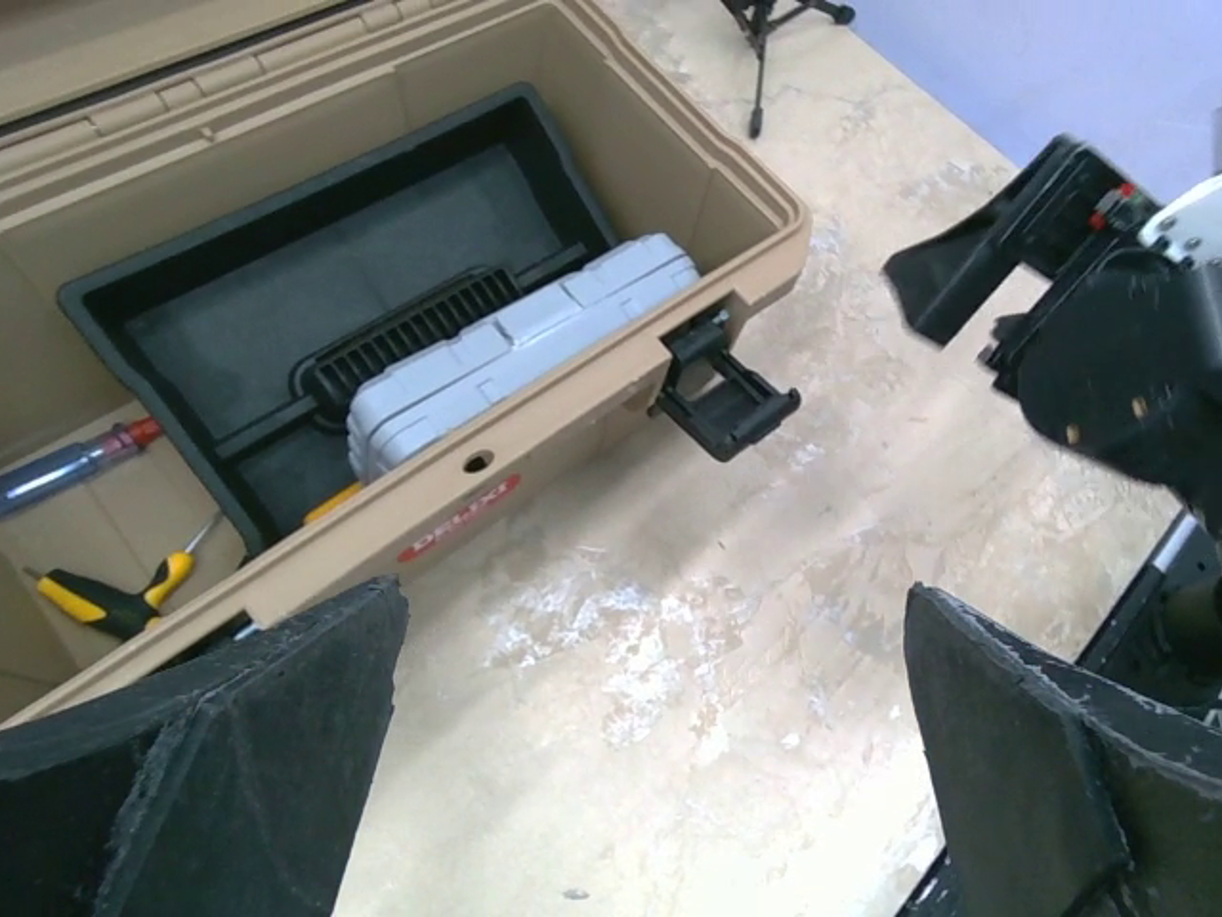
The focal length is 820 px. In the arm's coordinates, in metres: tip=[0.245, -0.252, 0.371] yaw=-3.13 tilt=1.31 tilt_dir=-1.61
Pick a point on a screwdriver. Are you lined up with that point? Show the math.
Screwdriver: pixel (111, 610)
Spot straight below the gripper: (581, 785)
Offset right in the image ~ -0.256 m
Offset up in the image ~ 0.081 m
Image right, in the arm's axes = (cos(yaw), sin(yaw)) = (cos(-3.13), sin(-3.13)) = (-1.000, -0.012)
Image up, in the arm's axes = (-sin(yaw), cos(yaw)) = (0.012, -1.000)
Move = offset right * image right + offset up * image up = -0.256 * (-1.000, -0.012) + 0.081 * (0.012, -1.000) = (0.257, -0.078) m
Target = tip + move = (0.245, -0.252) + (0.257, -0.078) = (0.502, -0.330) m
Length of the move = sqrt(0.257**2 + (-0.078)**2) = 0.269 m
Lined up (within 0.02 m)? 0.269 >= 0.02, so no
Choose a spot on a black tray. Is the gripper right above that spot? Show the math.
Black tray: pixel (201, 316)
Spot straight below the gripper: (581, 785)
Offset right in the image ~ -0.225 m
Offset up in the image ~ 0.230 m
Image right, in the arm's axes = (cos(yaw), sin(yaw)) = (cos(-3.13), sin(-3.13)) = (-1.000, -0.012)
Image up, in the arm's axes = (-sin(yaw), cos(yaw)) = (0.012, -1.000)
Move = offset right * image right + offset up * image up = -0.225 * (-1.000, -0.012) + 0.230 * (0.012, -1.000) = (0.228, -0.227) m
Target = tip + move = (0.245, -0.252) + (0.228, -0.227) = (0.473, -0.479) m
Length of the move = sqrt(0.228**2 + (-0.227)**2) = 0.322 m
Lined up (within 0.02 m)? 0.322 >= 0.02, so no
